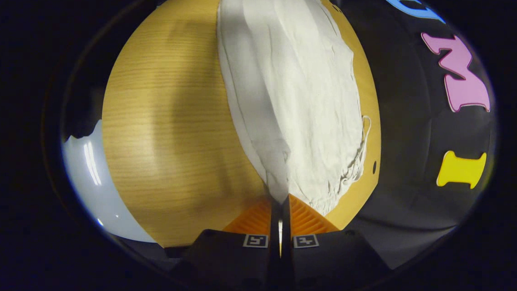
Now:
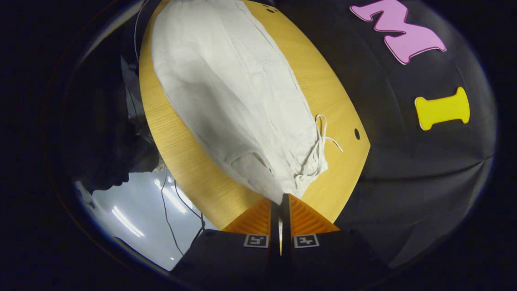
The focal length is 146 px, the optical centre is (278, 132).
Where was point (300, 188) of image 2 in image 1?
[329, 193]
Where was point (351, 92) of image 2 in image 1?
[387, 123]
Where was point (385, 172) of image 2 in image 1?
[379, 214]
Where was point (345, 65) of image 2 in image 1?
[393, 96]
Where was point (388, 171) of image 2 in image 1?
[382, 213]
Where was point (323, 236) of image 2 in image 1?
on the gripper
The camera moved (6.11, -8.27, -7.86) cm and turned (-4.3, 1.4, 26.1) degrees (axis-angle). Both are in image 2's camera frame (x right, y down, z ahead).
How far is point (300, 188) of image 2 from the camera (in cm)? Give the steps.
Match in image 1: (329, 193)
Lens distortion: too large to triangulate
Depth by eye ~ 27.5 cm
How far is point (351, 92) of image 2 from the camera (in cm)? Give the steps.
Match in image 1: (387, 123)
Lens distortion: too large to triangulate
Depth by eye ~ 63.1 cm
